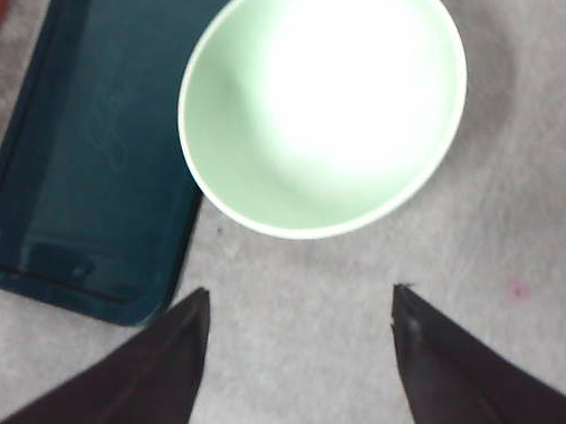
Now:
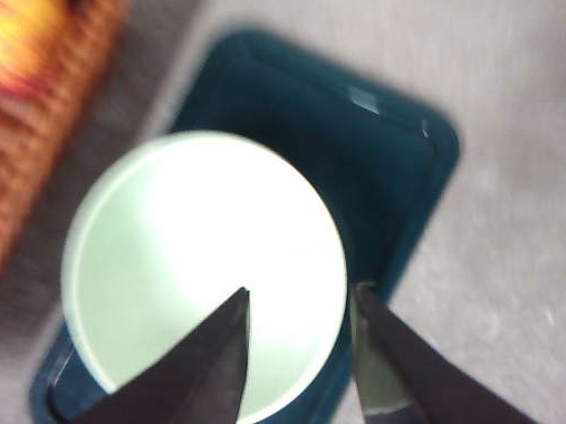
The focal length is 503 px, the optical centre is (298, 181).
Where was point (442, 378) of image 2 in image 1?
on the gripper
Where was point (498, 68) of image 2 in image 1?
out of view
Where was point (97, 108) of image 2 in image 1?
[1, 32]
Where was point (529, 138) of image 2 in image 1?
out of view
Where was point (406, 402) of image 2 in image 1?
on the gripper
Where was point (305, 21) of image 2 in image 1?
out of view
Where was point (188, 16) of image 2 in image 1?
out of view
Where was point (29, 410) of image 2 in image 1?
out of view
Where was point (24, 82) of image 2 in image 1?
out of view
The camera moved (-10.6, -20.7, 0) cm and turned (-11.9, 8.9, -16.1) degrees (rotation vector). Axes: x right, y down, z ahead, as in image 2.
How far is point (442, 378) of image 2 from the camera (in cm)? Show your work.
Same point in image 1: it moves with the camera, so can't triangulate
Depth by eye ≈ 8.1 cm
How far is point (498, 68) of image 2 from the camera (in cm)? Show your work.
Same point in image 1: out of view, so can't triangulate
Depth by eye ≈ 28.3 cm
